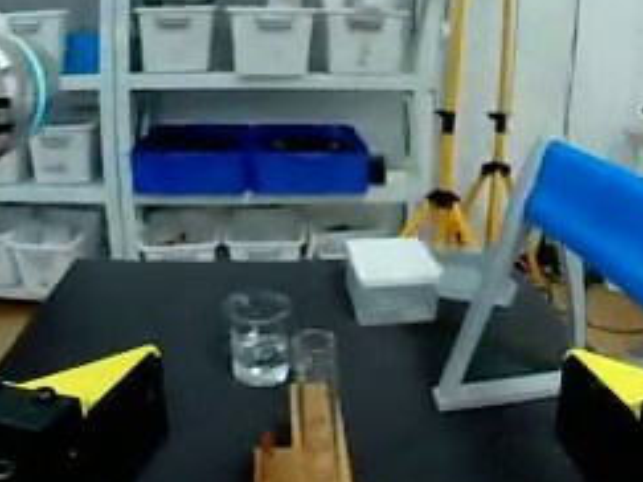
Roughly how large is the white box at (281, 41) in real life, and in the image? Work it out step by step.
Real span ~ 25.7 cm
Edge pixels: (234, 41), (310, 41)
Span in pixels = 310 - 234 = 76 px
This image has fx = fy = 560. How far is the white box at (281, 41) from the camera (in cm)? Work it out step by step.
Depth = focal length * real span / span in pixels = 560 * 25.7 / 76 = 189.4 cm
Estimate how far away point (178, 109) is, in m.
2.40
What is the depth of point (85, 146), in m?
1.90
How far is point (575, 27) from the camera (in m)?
2.60
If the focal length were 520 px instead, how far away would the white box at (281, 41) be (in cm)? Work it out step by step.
Depth = focal length * real span / span in pixels = 520 * 25.7 / 76 = 175.8 cm
